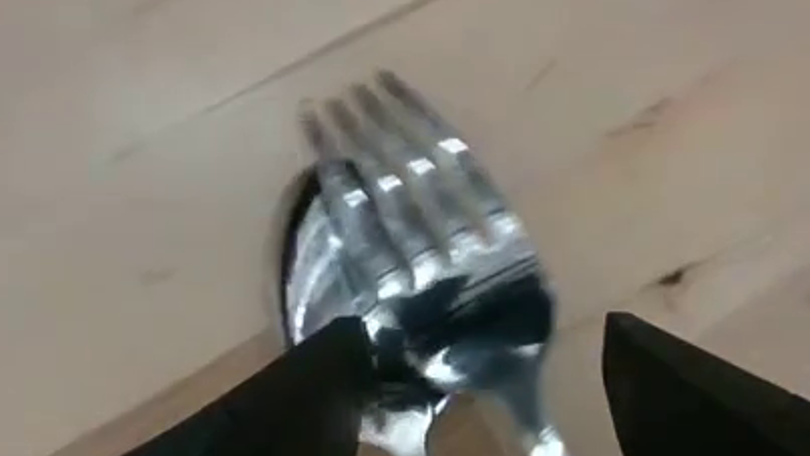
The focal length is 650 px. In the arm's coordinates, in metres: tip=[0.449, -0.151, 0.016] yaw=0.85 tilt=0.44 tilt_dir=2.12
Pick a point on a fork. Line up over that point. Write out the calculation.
Fork: at (421, 205)
Where the gripper would land: (466, 340)
Error right in the picture ≈ -0.008 m
Error up in the picture ≈ 0.024 m
Picture right, in the arm's axes = (cos(yaw), sin(yaw)) = (cos(0.85), sin(0.85)) = (0.660, 0.751)
Picture up, in the arm's axes = (-sin(yaw), cos(yaw)) = (-0.751, 0.660)
Move = error right × picture right + error up × picture up = -0.008 × (0.660, 0.751) + 0.024 × (-0.751, 0.660) = (-0.023, 0.010) m
New position = tip + move = (0.449, -0.151) + (-0.023, 0.010) = (0.426, -0.141) m
Length of the move = √((-0.023)² + 0.010²) = 0.025 m
Already lined up (within 0.02 m)? 0.025 ≥ 0.02, so no
